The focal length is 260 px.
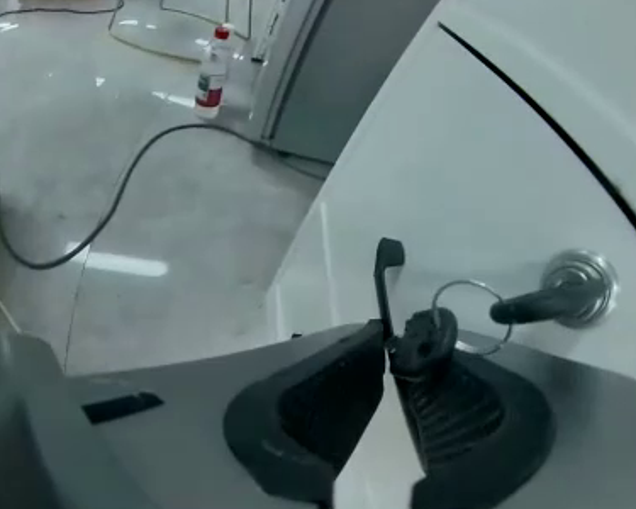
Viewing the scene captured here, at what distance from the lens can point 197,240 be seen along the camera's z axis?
1.591ft

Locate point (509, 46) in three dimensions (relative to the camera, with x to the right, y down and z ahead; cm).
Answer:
(6.8, -7.7, 5.6)

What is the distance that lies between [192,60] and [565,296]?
1051mm

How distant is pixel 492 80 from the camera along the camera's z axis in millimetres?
66

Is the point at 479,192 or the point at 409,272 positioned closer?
the point at 479,192

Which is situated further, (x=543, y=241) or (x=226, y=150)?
(x=226, y=150)

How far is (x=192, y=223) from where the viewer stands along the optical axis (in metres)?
0.496

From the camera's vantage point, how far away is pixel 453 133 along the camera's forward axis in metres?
0.089

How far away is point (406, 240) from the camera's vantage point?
5.02 inches

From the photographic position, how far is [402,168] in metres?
0.124

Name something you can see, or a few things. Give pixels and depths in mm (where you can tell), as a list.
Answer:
- thin black handle (387, 265): 128 mm
- drawer (562, 134): 45 mm
- spare key (424, 341)

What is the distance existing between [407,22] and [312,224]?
43.4cm

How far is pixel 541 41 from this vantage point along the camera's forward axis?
0.044 metres

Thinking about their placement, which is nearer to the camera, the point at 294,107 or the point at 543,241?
the point at 543,241

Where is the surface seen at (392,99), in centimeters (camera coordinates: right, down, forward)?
(4.3, -9.7, 13.6)

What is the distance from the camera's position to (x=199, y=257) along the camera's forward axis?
0.474 meters

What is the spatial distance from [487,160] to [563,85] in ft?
0.122

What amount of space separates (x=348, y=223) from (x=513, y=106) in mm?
133
